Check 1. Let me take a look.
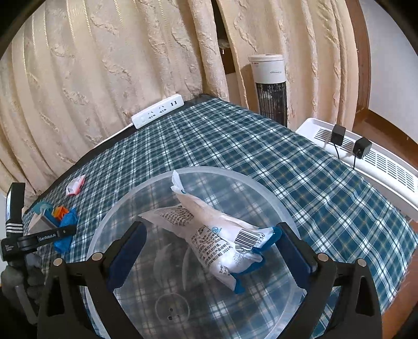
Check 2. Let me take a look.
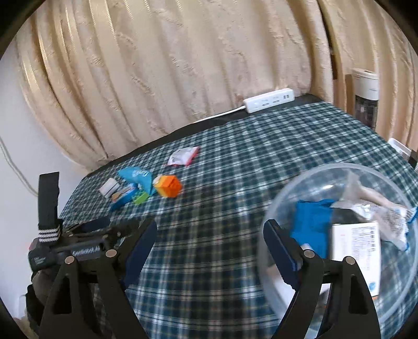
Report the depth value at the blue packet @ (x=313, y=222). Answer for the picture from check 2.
approx. 149 mm
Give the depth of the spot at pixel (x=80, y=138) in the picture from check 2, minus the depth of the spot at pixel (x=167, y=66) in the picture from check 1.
106 mm
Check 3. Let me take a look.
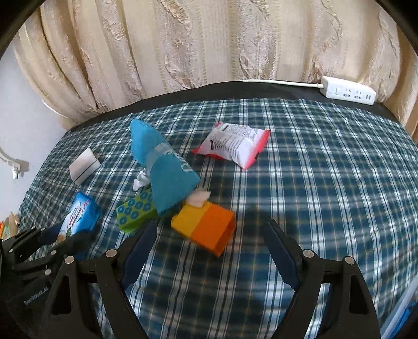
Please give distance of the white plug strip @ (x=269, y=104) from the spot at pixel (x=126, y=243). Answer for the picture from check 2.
approx. 547 mm
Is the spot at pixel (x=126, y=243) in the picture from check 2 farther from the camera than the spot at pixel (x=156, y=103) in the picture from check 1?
nope
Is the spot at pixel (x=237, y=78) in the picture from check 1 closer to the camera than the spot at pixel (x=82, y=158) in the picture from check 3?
nope
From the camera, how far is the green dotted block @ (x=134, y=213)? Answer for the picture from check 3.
approx. 147 mm
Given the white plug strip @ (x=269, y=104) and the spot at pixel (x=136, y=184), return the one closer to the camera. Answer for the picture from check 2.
the spot at pixel (x=136, y=184)
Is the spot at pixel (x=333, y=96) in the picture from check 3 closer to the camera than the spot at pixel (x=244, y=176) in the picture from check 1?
nope
